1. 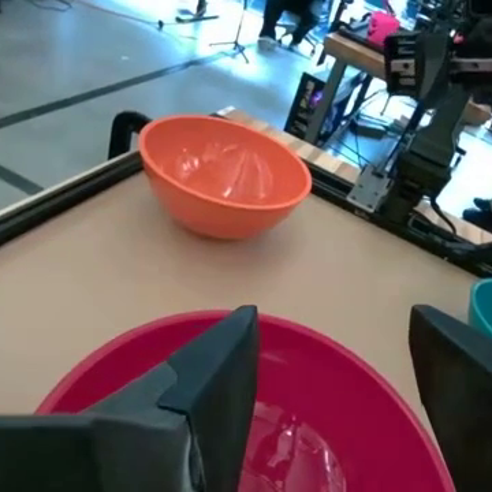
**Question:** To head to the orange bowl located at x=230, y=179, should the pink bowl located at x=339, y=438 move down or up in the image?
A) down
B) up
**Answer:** B)

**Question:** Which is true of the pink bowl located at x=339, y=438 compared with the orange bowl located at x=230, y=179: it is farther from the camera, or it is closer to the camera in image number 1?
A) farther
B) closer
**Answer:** B)

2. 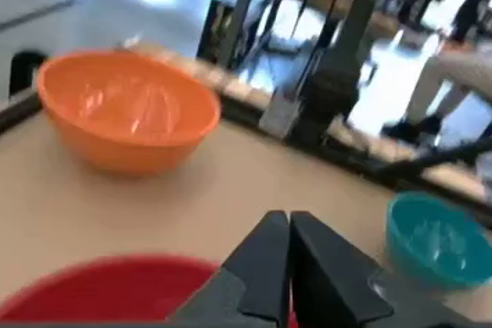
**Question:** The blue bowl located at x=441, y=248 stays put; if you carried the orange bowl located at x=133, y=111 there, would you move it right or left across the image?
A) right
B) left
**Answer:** A)

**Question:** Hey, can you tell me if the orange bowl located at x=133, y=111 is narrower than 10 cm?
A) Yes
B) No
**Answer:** B)

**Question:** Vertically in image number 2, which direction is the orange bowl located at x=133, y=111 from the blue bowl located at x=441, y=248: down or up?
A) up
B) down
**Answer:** A)

